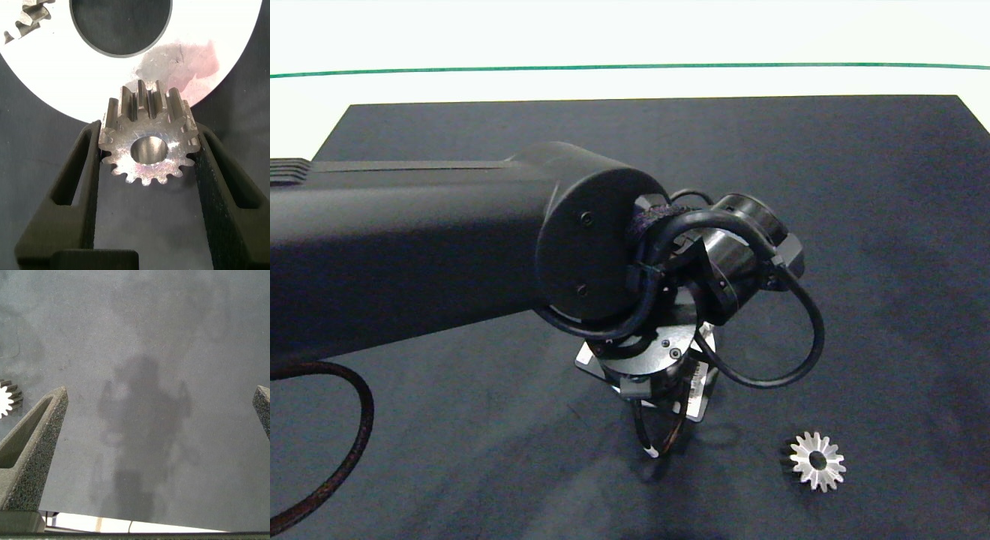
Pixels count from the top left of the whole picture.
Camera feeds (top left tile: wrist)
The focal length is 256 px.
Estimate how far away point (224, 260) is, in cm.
7.9
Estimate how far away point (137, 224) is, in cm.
22.6
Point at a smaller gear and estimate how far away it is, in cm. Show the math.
Position in the image: (147, 152)
Edges: (100, 132), (198, 132)
Apparent span = 198 - 100 = 98 px
Actual span ≈ 3.9 cm
Depth = focal length * actual span / apparent span = 256 * 3.9 / 98 = 10.2 cm
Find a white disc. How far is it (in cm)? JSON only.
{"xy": [53, 75], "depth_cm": 14.8}
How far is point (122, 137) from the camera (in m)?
0.10
